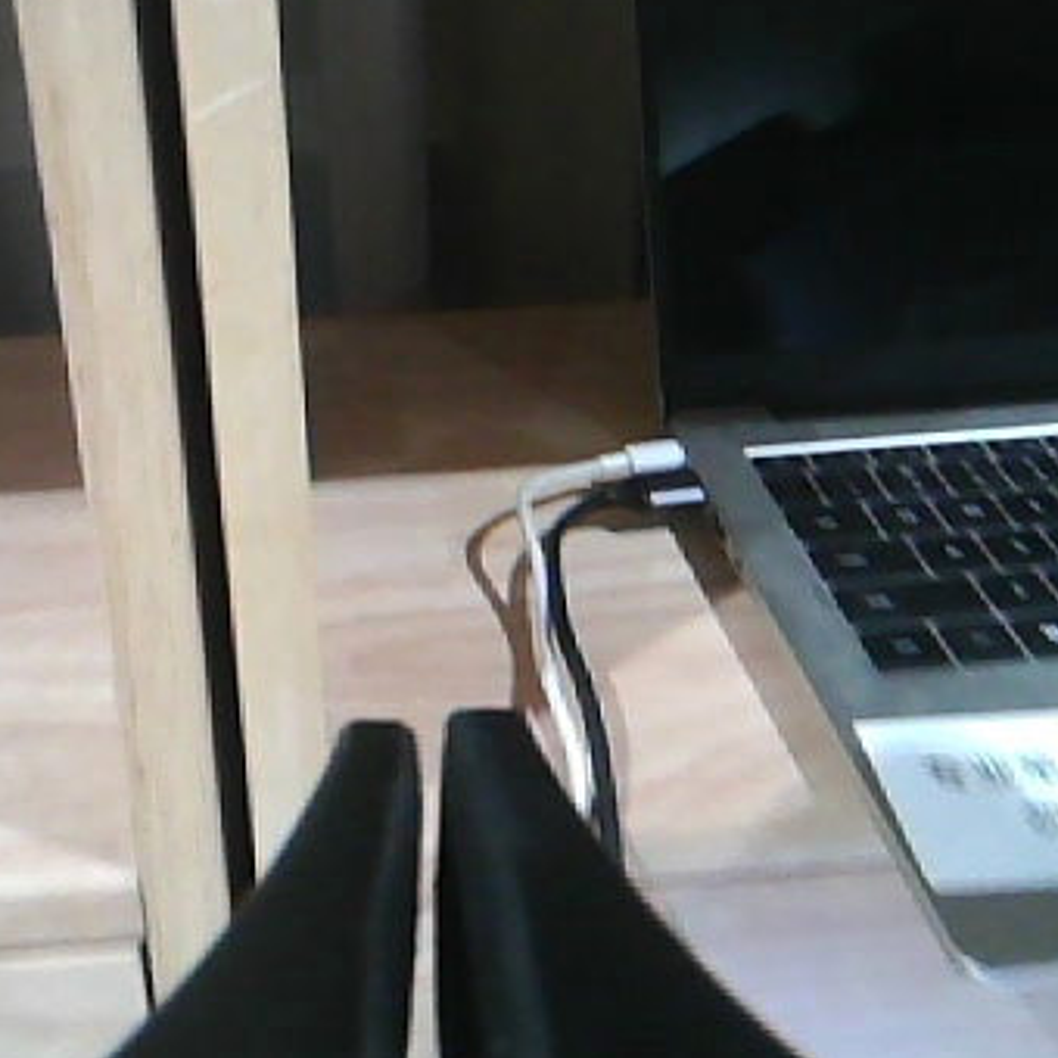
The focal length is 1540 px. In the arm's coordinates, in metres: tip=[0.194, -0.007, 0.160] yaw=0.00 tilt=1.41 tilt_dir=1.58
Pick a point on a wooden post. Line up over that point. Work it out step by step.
Wooden post: pixel (141, 318)
Where the gripper would land: below the picture
Gap right in the picture ≈ -0.052 m
Gap up in the picture ≈ 0.162 m
Picture right, in the arm's axes = (cos(yaw), sin(yaw)) = (cos(0.00), sin(0.00)) = (1.000, 0.000)
Picture up, in the arm's axes = (-sin(yaw), cos(yaw)) = (0.000, 1.000)
Move = gap right × picture right + gap up × picture up = -0.052 × (1.000, 0.000) + 0.162 × (0.000, 1.000) = (-0.052, 0.162) m
Goal = tip + move = (0.194, -0.007) + (-0.052, 0.162) = (0.142, 0.155) m
Length of the move = √((-0.052)² + 0.162²) = 0.170 m
Lined up before moving (within 0.02 m)? 0.170 ≥ 0.02, so no
